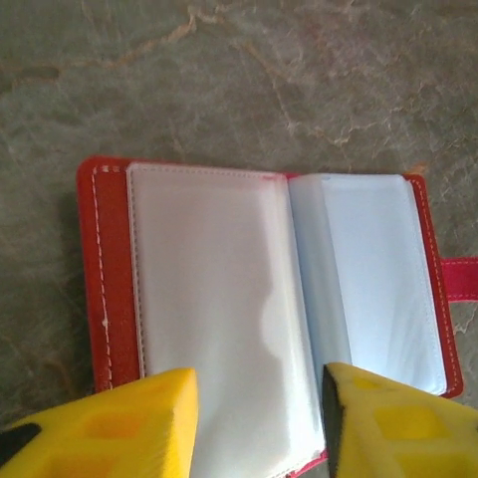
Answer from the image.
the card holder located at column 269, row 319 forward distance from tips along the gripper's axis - 3.1 cm
